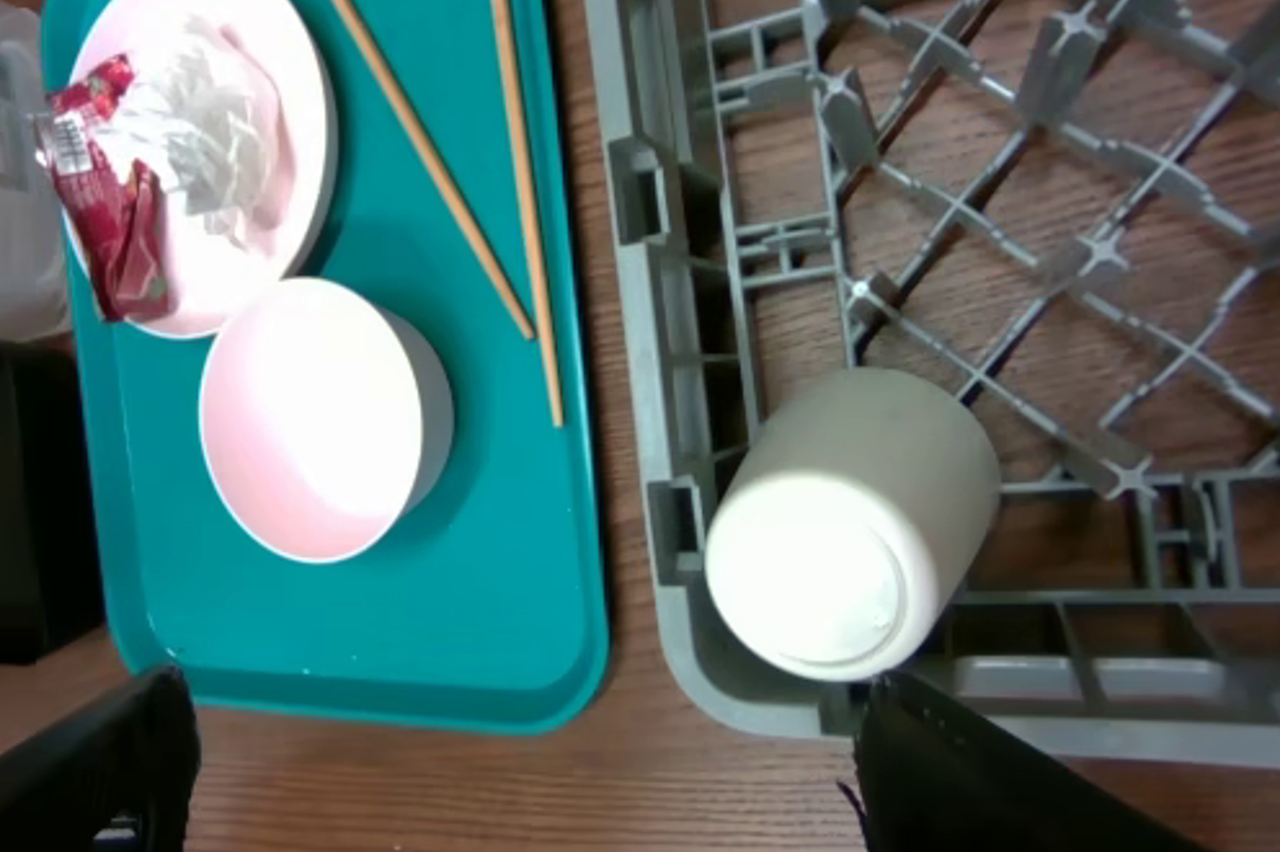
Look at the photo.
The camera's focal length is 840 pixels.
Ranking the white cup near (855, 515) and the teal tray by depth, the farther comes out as the teal tray.
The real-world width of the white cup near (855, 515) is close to 58 mm.
